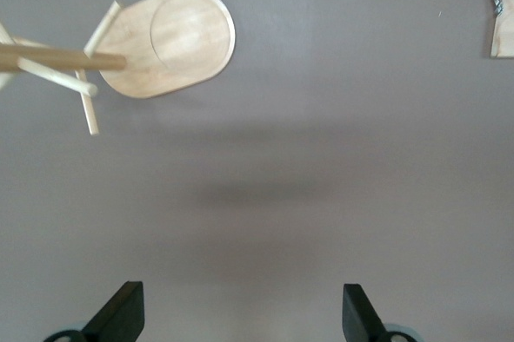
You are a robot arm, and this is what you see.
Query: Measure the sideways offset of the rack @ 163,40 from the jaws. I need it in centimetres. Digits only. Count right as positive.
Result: -14.5
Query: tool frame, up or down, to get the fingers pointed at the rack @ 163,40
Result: up
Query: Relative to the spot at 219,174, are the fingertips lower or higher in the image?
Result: lower
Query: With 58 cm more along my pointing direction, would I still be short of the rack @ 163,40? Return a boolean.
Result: false
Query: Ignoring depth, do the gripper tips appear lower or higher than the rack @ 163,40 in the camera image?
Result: lower
